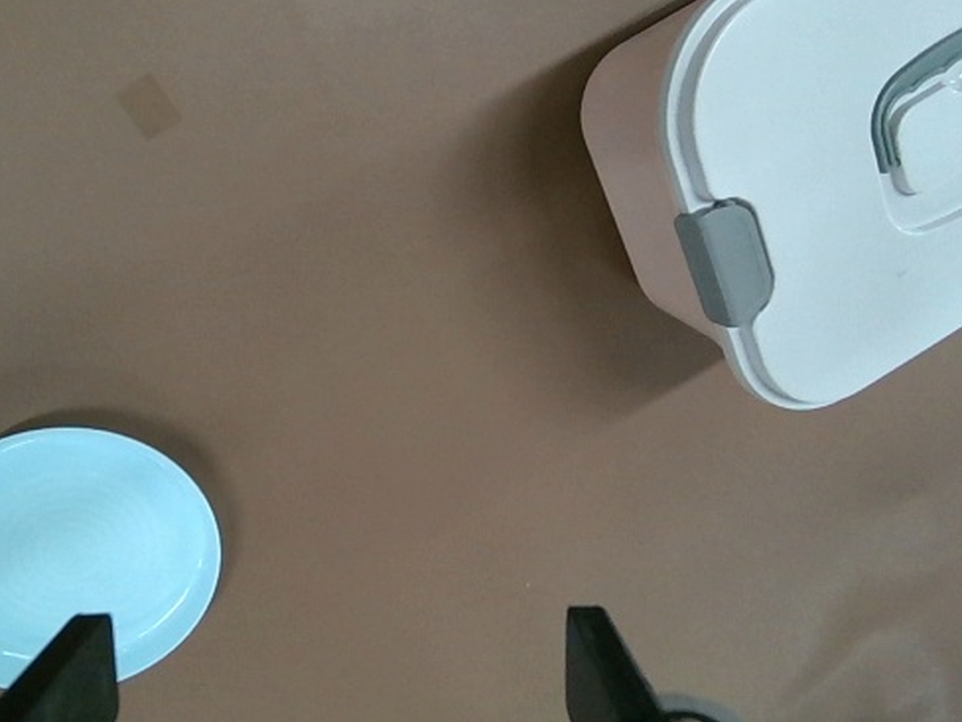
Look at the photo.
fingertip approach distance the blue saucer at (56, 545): 310 mm
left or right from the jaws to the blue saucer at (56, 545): left
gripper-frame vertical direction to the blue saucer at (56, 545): down
